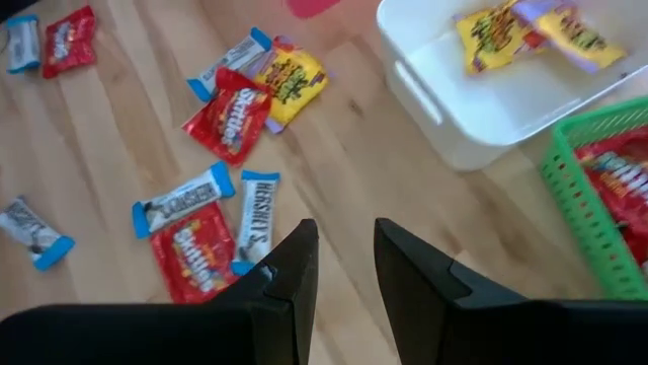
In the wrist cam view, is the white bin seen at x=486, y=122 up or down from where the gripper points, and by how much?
up: 0.5 cm
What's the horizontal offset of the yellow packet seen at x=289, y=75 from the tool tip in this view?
left: 4.2 cm
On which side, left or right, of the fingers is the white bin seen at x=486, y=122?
right
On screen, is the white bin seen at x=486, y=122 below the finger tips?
no
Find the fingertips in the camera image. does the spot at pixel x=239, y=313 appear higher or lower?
lower
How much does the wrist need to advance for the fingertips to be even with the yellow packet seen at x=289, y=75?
22.4 cm
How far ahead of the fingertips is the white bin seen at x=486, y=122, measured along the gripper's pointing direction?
17.9 cm
